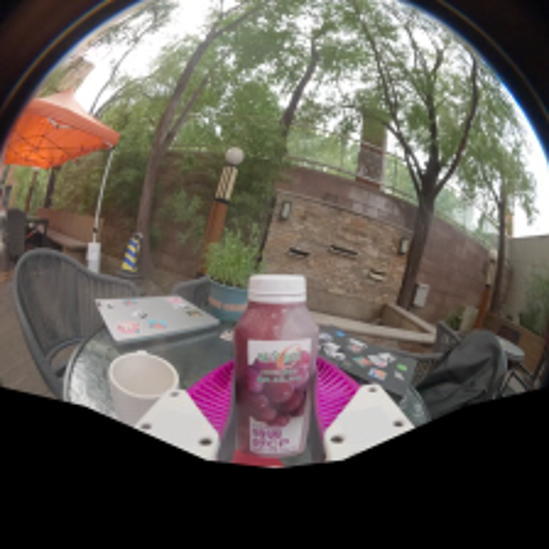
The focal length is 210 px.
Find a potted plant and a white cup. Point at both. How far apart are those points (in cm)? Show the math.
Potted plant: at (231, 261), depth ≈ 64.9 cm
White cup: at (138, 381), depth ≈ 22.3 cm
Offset across the image ≈ 19.7 cm
Depth offset = 64.9 - 22.3 = 42.6 cm
Straight-line distance = √(offset across the image² + depth offset²) = √(19.7² + 42.6²) = 46.9 cm
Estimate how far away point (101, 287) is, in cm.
71.1
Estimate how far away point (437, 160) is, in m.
2.588
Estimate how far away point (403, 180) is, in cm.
313.9
